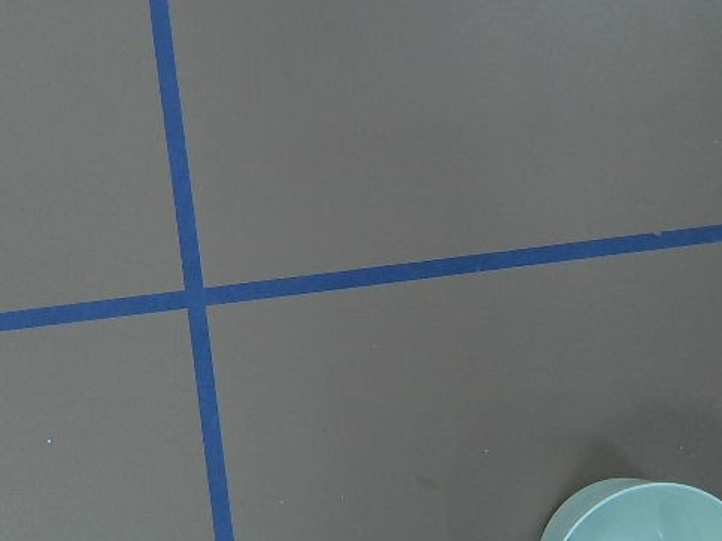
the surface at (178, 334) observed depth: 38.4 cm
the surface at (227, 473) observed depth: 38.8 cm
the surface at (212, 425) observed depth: 38.7 cm
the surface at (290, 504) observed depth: 39.2 cm
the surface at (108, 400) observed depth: 38.1 cm
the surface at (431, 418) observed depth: 40.0 cm
